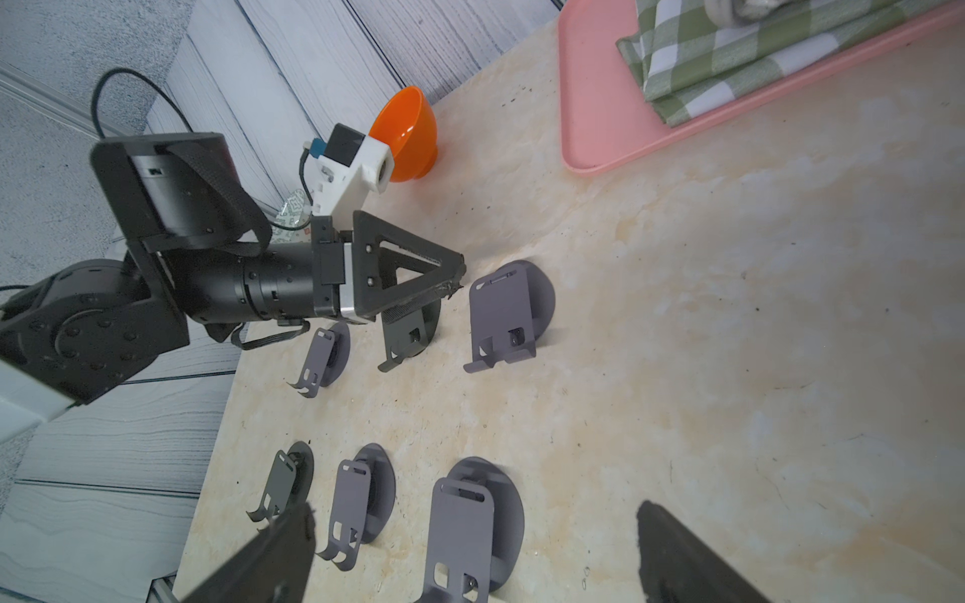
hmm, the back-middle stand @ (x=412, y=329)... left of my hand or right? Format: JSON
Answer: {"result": "left"}
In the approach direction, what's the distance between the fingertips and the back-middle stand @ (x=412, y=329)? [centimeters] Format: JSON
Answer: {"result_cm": 24.4}
